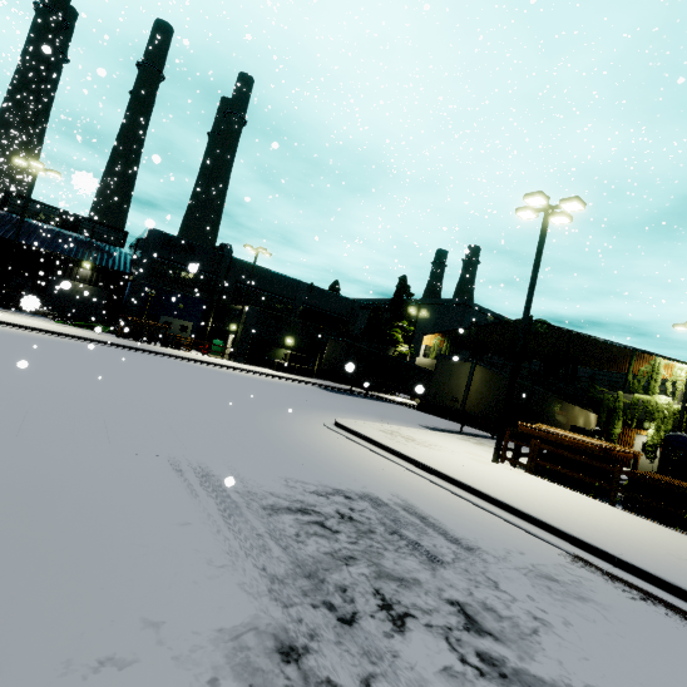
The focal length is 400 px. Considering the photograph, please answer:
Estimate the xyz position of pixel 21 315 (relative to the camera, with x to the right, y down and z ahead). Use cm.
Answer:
(-2479, -218, 3105)

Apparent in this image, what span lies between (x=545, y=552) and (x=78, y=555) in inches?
293

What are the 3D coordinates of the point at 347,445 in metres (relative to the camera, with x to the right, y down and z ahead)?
(0.14, 3.21, 12.70)

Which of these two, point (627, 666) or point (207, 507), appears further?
point (207, 507)

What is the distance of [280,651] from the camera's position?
138 inches

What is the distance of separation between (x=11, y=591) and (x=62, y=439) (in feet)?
14.5

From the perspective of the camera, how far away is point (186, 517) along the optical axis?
5473 millimetres

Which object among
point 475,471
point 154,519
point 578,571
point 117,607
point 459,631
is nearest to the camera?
point 117,607

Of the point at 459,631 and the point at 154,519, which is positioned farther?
the point at 154,519

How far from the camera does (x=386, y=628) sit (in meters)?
4.15

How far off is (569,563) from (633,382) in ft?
88.2

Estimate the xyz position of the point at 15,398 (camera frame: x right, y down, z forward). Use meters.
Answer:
(-7.36, 1.22, 9.10)

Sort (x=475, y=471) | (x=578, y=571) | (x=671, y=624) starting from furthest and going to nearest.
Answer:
1. (x=475, y=471)
2. (x=578, y=571)
3. (x=671, y=624)

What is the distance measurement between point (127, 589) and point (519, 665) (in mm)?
3894

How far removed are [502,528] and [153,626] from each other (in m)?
6.96

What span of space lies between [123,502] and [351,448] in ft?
25.5

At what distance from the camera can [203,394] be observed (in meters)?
15.8

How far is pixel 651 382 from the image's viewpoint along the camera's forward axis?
27355 mm

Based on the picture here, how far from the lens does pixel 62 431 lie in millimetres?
7640

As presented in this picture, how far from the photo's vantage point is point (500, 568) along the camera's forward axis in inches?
248

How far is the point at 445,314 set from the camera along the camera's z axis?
64596 millimetres

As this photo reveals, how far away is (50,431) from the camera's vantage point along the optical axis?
24.6 feet
